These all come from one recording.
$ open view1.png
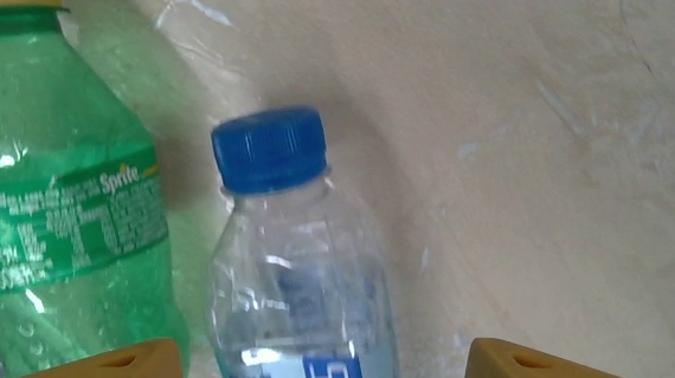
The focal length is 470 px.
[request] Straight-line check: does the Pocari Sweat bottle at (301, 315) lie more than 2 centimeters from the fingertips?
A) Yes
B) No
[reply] A) Yes
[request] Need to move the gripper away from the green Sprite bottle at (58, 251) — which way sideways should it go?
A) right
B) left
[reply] A) right
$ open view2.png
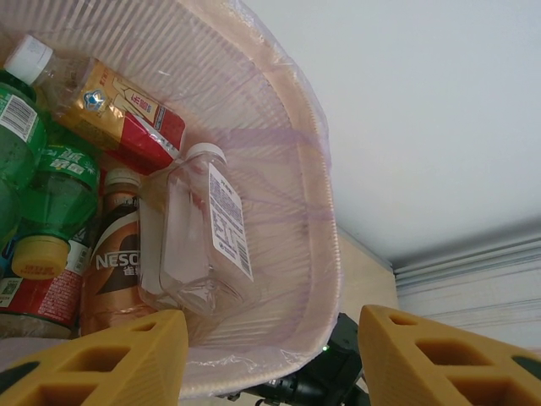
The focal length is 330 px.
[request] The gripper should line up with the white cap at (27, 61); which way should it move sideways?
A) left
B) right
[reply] A) left
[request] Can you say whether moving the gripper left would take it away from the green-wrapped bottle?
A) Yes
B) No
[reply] B) No
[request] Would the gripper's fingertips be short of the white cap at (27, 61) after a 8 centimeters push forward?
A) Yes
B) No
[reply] A) Yes
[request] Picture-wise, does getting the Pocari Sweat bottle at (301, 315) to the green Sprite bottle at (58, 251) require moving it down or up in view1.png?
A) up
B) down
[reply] A) up
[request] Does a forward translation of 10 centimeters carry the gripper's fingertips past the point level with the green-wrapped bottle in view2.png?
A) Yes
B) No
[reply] B) No
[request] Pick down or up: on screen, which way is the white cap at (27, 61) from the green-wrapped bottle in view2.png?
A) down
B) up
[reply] B) up
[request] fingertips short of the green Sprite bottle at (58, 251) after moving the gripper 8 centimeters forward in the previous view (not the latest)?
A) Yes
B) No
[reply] B) No
